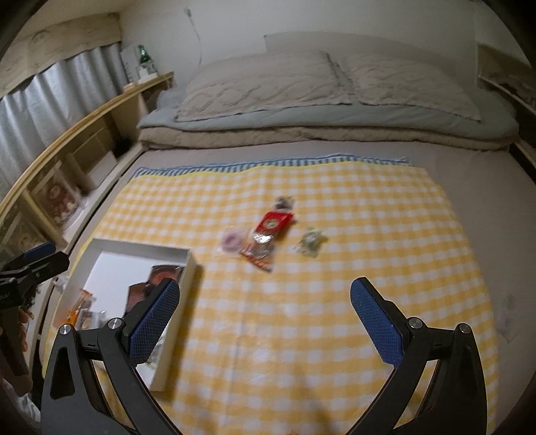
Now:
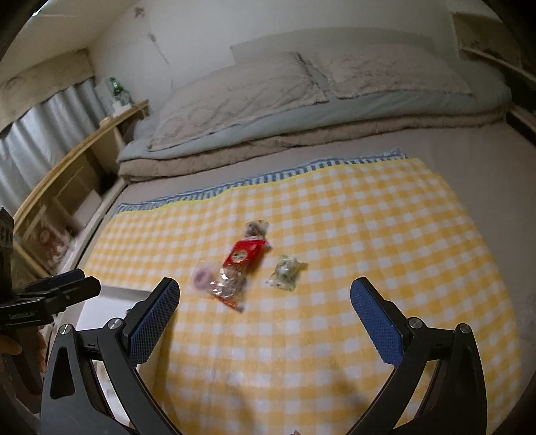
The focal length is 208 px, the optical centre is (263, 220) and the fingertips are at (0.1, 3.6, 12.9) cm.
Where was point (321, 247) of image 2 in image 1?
[340, 225]
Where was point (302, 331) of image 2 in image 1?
[323, 292]
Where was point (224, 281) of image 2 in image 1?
[256, 244]
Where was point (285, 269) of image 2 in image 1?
[312, 238]
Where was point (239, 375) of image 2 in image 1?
[267, 329]
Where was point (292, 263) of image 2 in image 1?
[317, 234]
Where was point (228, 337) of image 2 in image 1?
[257, 293]
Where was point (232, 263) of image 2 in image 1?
[264, 229]
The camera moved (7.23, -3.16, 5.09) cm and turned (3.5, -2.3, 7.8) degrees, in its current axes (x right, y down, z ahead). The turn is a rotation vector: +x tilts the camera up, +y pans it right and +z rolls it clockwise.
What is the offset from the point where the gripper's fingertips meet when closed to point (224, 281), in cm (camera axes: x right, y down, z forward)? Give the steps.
In image 1: (256, 244)
Lens distortion: small
With the camera's turn undone = (256, 244) rotated by (-3.5, 2.3, -7.8) degrees = (269, 257)
Shift in x = 269 − 224 = 45 px
Pixels from centre = 269 − 263 = 6 px
Depth = (focal length × move right − pixels from centre × move ahead) / shift = (208 × 7.23 − 6 × 5.09) / 45 = (1503.84 − 30.54) / 45 = 1473.3 / 45 = 32.7 cm
Right of the camera ≈ -6.4 cm
Down from the camera ≈ 10.0 cm
From the fingertips = (right, down, depth) − fingertips = (-6.4, 10.0, 32.7) − (0.1, 3.6, 12.9) = (-6.5, 6.4, 19.8) cm
Between the fingers? no
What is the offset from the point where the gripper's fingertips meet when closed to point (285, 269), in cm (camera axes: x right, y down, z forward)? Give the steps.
In image 1: (312, 238)
Lens distortion: small
With the camera's turn undone = (312, 238) rotated by (-3.5, 2.3, -7.8) degrees = (324, 244)
Shift in x = 324 − 285 = 39 px
Pixels from centre = 324 − 263 = 61 px
Depth = (focal length × move right − pixels from centre × move ahead) / shift = (208 × 7.23 − 61 × 5.09) / 39 = (1503.84 − 310.49) / 39 = 1193.35 / 39 = 30.6 cm
Right of the camera ≈ 3.3 cm
Down from the camera ≈ 7.4 cm
From the fingertips = (right, down, depth) − fingertips = (3.3, 7.4, 30.6) − (0.1, 3.6, 12.9) = (3.2, 3.8, 17.7) cm
Between the fingers? no
